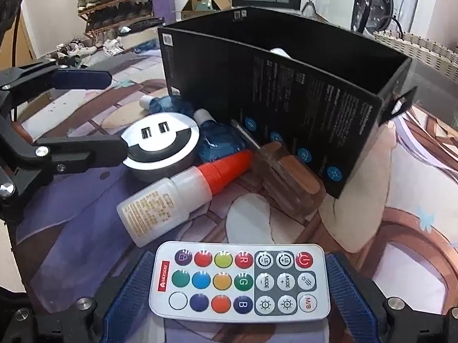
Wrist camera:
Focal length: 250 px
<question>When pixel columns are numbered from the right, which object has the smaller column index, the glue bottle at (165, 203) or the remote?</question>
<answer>The remote</answer>
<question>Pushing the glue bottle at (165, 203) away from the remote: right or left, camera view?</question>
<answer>Left</answer>
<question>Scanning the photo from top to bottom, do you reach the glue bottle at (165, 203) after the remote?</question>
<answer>No</answer>
